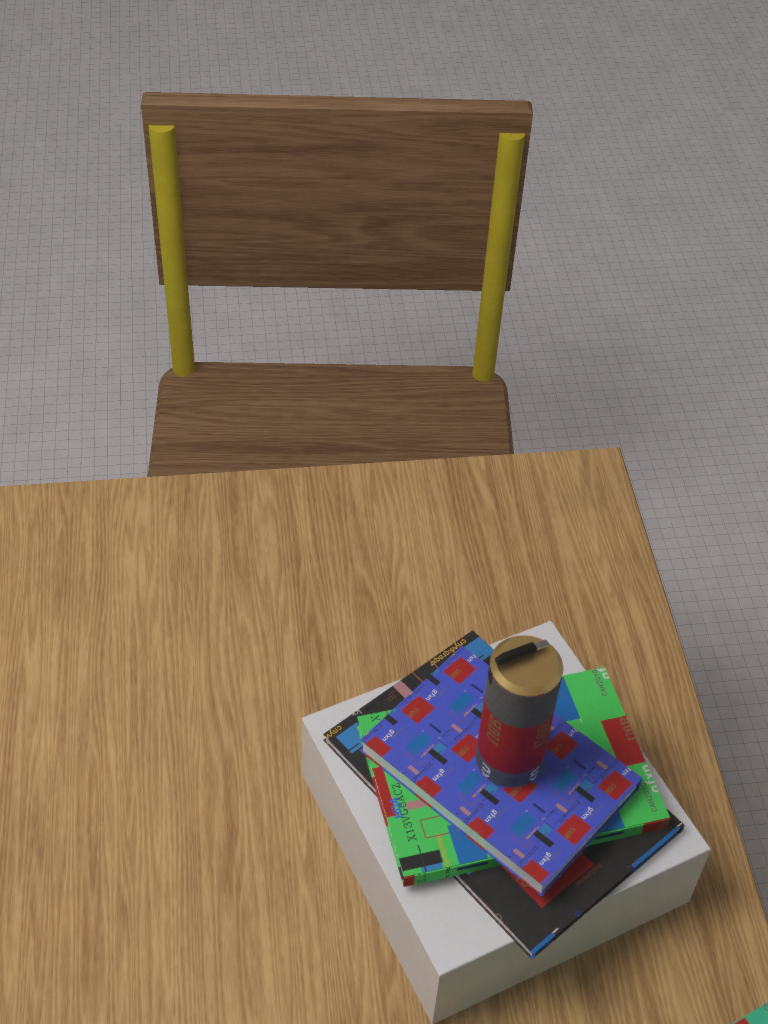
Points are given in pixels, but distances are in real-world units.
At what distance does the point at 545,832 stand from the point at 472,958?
108mm

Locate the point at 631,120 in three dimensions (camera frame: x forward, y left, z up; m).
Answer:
(3.054, -0.519, 0.820)

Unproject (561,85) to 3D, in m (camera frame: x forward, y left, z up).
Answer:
(3.131, -0.381, 0.916)

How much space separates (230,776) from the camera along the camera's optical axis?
4.209ft

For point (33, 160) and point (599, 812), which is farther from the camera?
point (33, 160)

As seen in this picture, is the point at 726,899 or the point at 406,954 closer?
the point at 406,954

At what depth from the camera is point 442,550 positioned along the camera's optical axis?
146.3cm

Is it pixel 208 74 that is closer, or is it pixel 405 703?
pixel 405 703

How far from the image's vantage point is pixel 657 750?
131.7cm

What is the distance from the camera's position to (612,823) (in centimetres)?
113.4

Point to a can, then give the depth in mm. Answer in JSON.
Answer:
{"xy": [518, 713], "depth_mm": 1051}

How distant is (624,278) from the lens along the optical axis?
2712 millimetres

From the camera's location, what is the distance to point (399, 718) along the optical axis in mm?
1170

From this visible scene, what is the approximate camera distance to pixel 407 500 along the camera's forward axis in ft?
4.94

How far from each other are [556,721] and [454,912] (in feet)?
0.57

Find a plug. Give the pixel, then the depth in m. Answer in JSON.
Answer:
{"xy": [520, 652], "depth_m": 1.042}

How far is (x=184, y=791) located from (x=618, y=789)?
383 millimetres

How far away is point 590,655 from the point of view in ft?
4.54

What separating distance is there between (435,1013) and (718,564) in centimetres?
127.0
